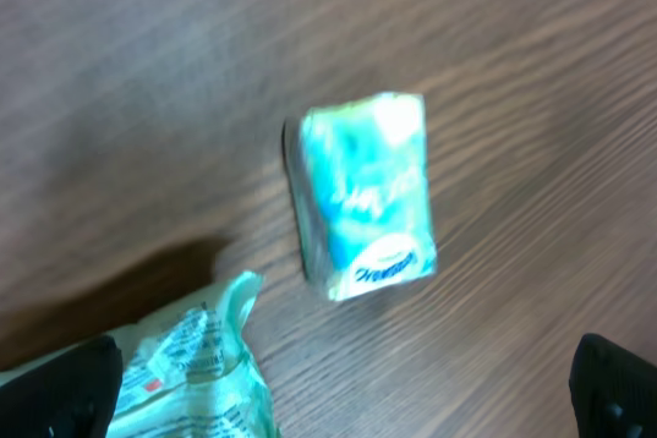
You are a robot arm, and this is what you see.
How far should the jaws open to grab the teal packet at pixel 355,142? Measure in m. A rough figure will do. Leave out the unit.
0.05
